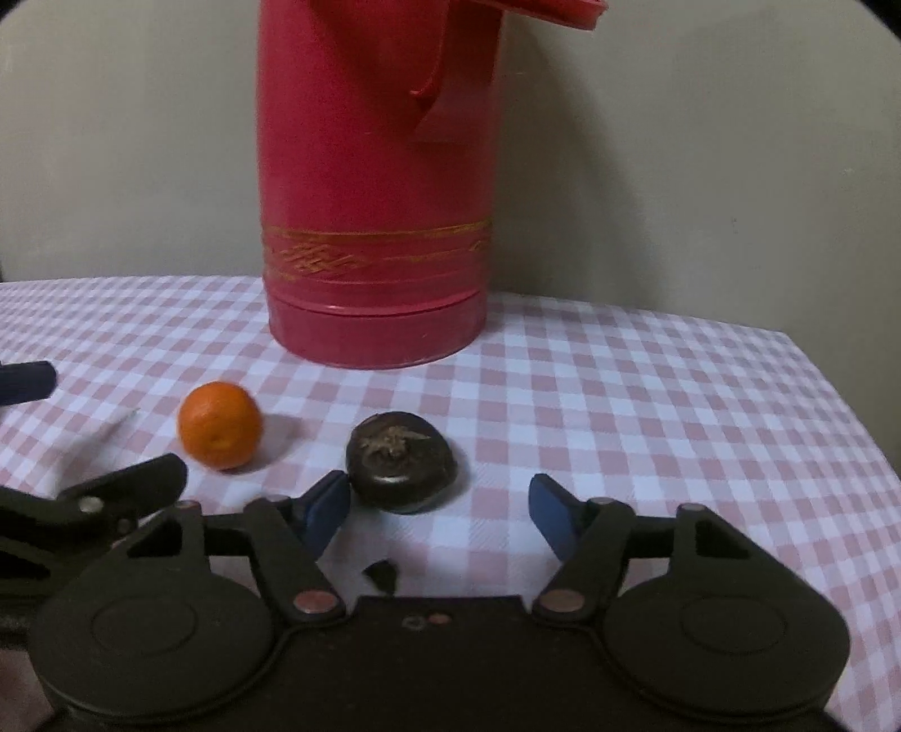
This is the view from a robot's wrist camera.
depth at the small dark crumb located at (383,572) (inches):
5.4
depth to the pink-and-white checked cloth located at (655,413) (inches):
8.6
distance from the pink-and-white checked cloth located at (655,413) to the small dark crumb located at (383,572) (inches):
6.8
